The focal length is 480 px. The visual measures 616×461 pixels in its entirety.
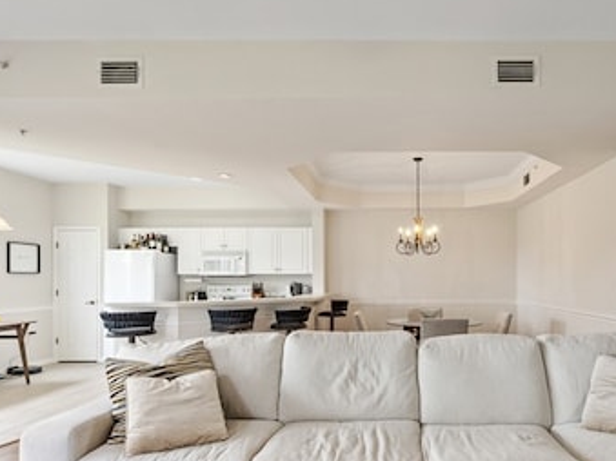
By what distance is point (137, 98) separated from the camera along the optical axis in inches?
133

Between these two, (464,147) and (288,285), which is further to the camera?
(288,285)

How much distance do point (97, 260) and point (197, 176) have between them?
3.02 metres

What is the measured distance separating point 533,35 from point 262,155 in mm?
2597

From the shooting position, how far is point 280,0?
9.18ft

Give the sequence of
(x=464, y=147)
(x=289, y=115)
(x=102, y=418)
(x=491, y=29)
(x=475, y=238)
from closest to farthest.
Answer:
(x=102, y=418)
(x=491, y=29)
(x=289, y=115)
(x=464, y=147)
(x=475, y=238)

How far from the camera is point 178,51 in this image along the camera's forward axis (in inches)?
132

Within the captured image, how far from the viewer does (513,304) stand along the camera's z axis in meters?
7.40

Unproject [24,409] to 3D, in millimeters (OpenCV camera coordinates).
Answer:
(-2604, 1733, 5061)

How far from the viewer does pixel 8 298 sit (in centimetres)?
720

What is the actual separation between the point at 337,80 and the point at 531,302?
5.16 meters

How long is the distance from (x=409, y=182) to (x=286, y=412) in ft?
17.8

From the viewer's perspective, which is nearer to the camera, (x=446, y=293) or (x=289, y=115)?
(x=289, y=115)

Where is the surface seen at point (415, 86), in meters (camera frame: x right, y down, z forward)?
(0.70, -0.91, 3.06)

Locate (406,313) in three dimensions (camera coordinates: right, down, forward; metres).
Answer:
(1.69, 1.40, 7.84)

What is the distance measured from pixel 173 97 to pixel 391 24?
56.5 inches

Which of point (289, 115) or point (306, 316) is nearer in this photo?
point (289, 115)

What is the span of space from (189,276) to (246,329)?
3.04 metres

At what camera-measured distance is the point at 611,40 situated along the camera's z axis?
2.84 meters

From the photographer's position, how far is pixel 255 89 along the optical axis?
323 cm

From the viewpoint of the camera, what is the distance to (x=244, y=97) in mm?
3258

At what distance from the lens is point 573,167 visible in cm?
466

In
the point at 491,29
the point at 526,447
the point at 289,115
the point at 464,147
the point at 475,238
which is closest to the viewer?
the point at 526,447
